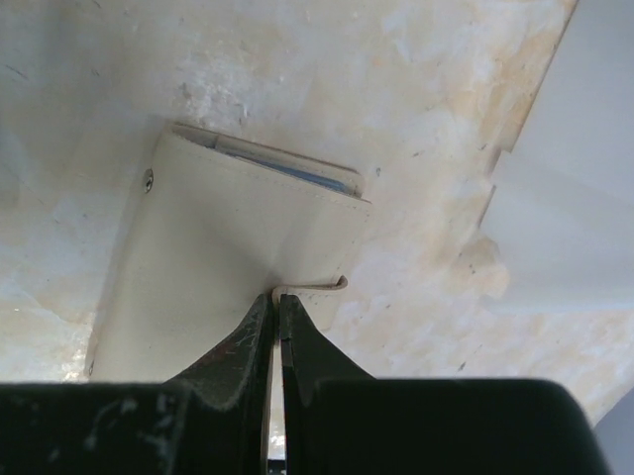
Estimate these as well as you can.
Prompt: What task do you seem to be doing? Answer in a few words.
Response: Gripping a wallet's flap or strap

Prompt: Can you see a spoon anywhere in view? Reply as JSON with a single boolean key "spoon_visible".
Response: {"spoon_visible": false}

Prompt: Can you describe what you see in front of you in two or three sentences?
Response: A cream-coloured wallet or card holder with a small metal snap stud lies on a pale, mottled stone-like surface, and a blue-grey edge shows in its open end. My black gripper fingers are closed at the edge of its flap or strap. A plain white, sheet-like object is at the right of the view.

Prompt: Give the depth of the snap stud @ (149, 180) relative to the camera.
Response: Its depth is about 12.6 cm.

Prompt: Which is farther away in this picture, the spot at (408, 300) or the blue-grey card @ (298, 174)?
Response: The more distant is the spot at (408, 300).

